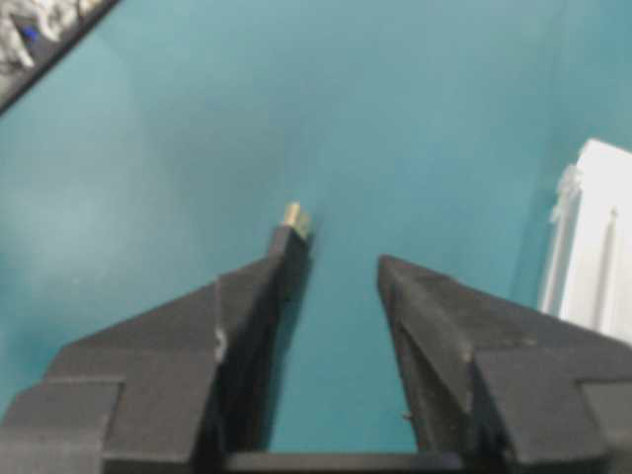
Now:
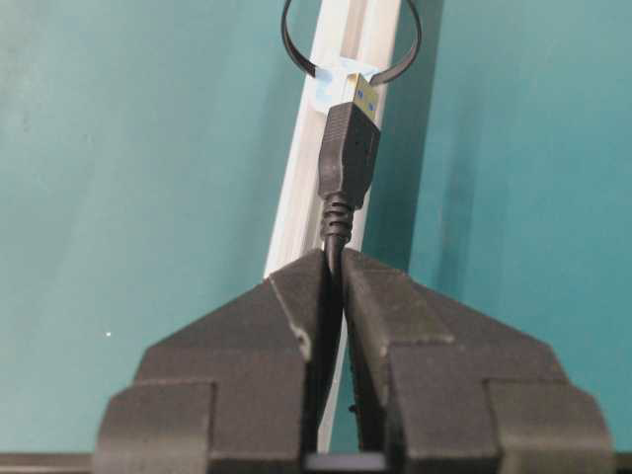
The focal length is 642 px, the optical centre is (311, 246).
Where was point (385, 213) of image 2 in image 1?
out of view
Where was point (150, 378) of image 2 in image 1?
on the gripper
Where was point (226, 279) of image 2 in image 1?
out of view
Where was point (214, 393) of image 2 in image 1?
on the gripper
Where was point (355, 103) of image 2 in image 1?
moved
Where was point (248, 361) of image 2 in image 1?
on the gripper
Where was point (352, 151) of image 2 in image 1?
moved
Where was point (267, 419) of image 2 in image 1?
on the gripper
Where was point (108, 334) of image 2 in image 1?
out of view
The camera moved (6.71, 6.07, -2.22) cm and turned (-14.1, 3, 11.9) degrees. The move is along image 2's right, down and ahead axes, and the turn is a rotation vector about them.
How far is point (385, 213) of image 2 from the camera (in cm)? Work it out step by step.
Same point in image 1: out of view, so can't triangulate
Estimated depth ≈ 24.6 cm
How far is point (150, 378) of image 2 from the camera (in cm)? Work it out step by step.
Same point in image 1: it moves with the camera, so can't triangulate
Estimated depth ≈ 7.3 cm
